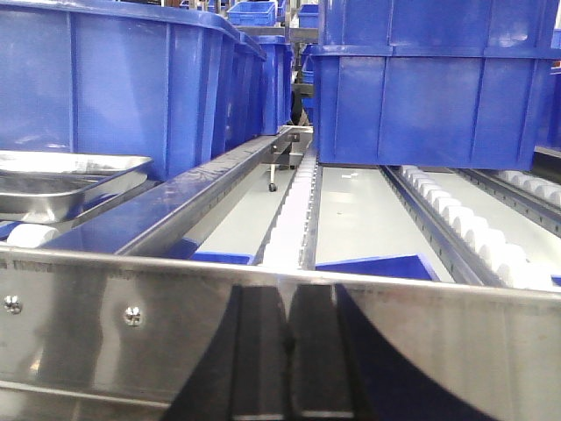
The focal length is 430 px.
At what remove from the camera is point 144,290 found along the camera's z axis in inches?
6.68

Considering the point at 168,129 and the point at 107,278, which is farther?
the point at 168,129

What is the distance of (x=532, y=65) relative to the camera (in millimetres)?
592

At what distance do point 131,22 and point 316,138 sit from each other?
36.4 cm

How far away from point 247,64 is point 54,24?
30.9cm

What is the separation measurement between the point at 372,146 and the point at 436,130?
3.81 inches

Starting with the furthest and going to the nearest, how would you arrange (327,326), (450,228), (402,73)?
(402,73), (450,228), (327,326)

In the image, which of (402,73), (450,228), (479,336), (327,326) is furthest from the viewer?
(402,73)

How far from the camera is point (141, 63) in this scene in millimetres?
422

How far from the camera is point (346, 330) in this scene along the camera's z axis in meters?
0.090

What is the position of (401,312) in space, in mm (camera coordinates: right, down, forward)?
(46, 42, 161)

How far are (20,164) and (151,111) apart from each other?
5.63 inches

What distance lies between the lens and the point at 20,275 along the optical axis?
0.607ft

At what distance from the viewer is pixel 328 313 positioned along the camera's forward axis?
9.7cm

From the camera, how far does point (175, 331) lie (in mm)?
170

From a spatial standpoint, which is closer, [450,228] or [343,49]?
[450,228]

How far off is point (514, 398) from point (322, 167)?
52.5 centimetres

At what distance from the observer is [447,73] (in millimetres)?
610

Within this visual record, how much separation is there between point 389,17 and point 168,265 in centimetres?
55.3

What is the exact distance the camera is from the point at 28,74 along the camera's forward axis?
43.2 cm

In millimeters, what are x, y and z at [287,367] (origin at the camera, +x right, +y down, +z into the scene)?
(2, 32, 82)

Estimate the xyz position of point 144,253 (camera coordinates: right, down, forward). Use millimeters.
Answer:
(-69, 28, 221)

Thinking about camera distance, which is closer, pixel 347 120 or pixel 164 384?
pixel 164 384
